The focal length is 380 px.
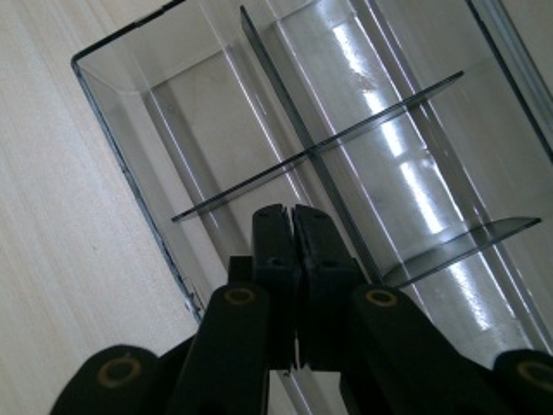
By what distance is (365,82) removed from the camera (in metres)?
0.164

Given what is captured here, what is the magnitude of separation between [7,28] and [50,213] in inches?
3.54

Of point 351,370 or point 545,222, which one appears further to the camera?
point 545,222

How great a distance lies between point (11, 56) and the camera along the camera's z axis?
16.6 centimetres

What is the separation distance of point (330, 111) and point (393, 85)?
0.028 m

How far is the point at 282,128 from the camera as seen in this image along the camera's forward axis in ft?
0.538

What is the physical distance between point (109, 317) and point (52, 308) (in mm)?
28

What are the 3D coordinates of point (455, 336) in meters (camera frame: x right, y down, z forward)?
(0.075, 0.055, 0.164)

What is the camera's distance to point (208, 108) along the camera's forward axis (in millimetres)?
164

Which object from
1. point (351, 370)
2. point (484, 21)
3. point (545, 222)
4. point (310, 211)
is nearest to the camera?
point (351, 370)

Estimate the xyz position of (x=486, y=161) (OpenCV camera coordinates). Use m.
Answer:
(0.088, -0.019, 0.163)

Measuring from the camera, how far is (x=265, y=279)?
0.077 m

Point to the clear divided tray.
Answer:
[393, 156]

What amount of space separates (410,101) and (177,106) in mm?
98

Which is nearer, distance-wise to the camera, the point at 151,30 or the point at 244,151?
the point at 151,30

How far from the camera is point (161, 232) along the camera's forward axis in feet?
0.400

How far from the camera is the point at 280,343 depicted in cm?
7.9

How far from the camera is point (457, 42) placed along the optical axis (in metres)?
0.163
